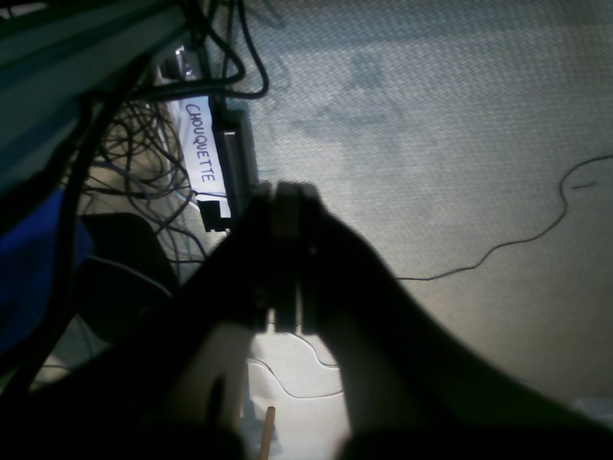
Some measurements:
point-to-point distance the white hand-lettered label located at x=200, y=153–the spot at pixel x=396, y=181 = 38cm.
the white hand-lettered label located at x=200, y=153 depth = 58cm.
the spot at pixel x=460, y=222 camera depth = 78cm.
distance between the spot at pixel x=610, y=248 and the spot at pixel x=385, y=221 = 54cm.
depth of the spot at pixel x=329, y=69 = 57cm.
farther object (the spot at pixel x=45, y=225 | the spot at pixel x=610, y=248) = The spot at pixel x=610, y=248.
the spot at pixel x=396, y=181/the spot at pixel x=497, y=265 farther from lens = The spot at pixel x=497, y=265.
the spot at pixel x=385, y=221 camera distance = 77cm.
